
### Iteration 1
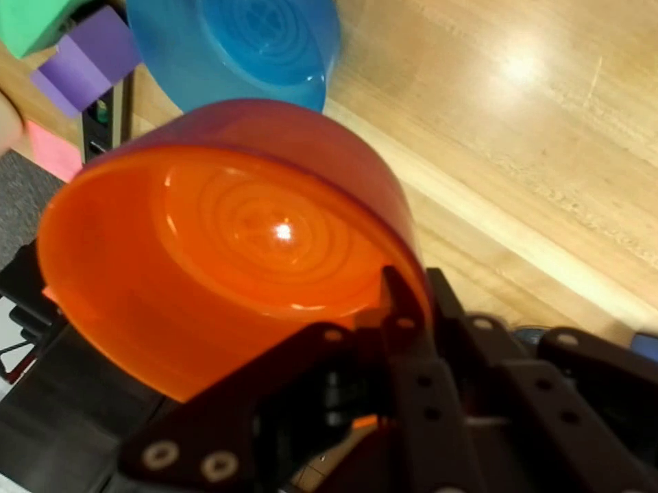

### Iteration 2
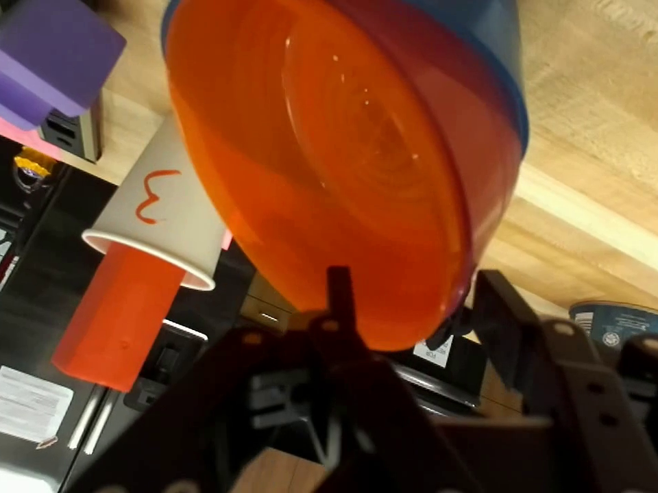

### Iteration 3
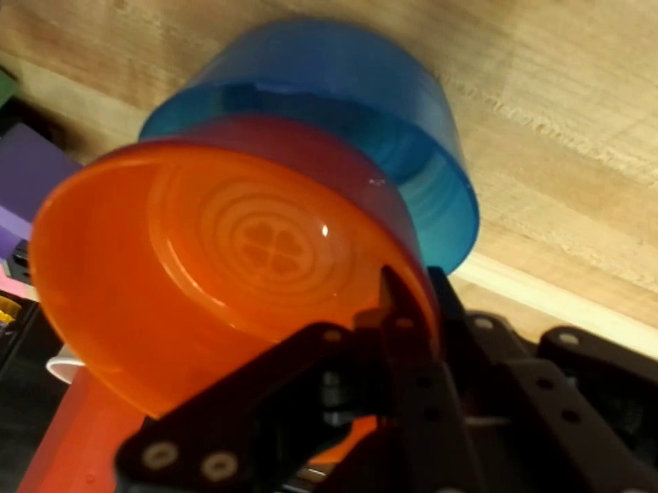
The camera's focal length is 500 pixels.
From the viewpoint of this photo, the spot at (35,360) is 2.08 meters away.
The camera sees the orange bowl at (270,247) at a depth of 0.20 meters.
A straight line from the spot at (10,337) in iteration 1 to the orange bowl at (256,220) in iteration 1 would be 5.45 meters long.
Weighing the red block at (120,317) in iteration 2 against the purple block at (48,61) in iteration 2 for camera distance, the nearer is the purple block.
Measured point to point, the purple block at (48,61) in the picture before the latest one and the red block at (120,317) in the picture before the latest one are 0.13 meters apart.
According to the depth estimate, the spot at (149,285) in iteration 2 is 0.27 meters from the camera.
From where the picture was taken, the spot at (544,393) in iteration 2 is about 0.11 meters away.
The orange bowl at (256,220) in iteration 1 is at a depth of 0.19 meters.
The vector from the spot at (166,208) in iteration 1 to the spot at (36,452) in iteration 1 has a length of 2.19 meters.
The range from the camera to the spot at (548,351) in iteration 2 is 0.12 meters.
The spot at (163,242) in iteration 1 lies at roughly 0.20 meters from the camera.
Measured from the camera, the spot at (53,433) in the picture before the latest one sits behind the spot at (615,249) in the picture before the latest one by 1.60 meters.
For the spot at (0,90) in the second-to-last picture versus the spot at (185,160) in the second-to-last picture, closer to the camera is the spot at (0,90) in the second-to-last picture.
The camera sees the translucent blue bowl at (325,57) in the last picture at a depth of 0.14 meters.
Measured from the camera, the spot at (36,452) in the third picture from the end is 1.93 meters away.
